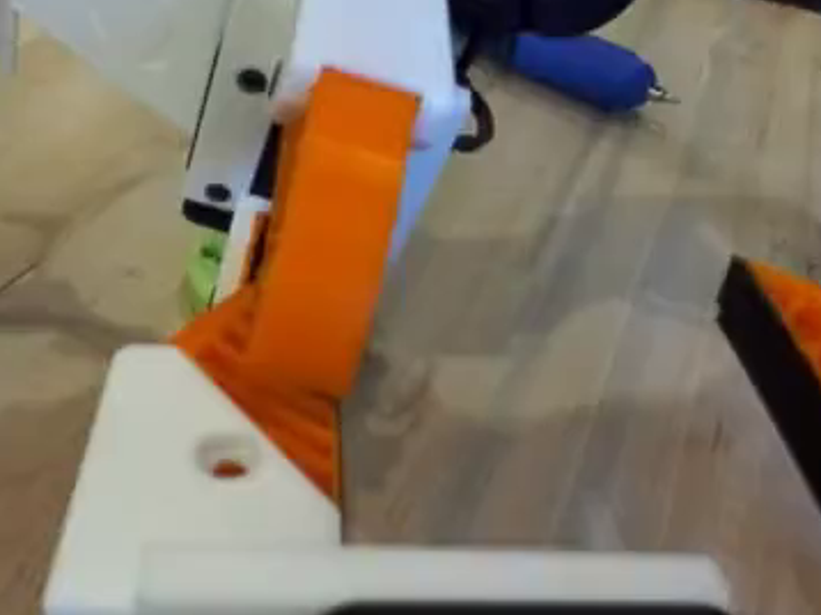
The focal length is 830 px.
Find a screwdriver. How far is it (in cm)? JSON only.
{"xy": [583, 65], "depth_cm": 61.5}
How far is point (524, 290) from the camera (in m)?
0.453
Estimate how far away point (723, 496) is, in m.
0.356
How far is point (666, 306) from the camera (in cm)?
45.4
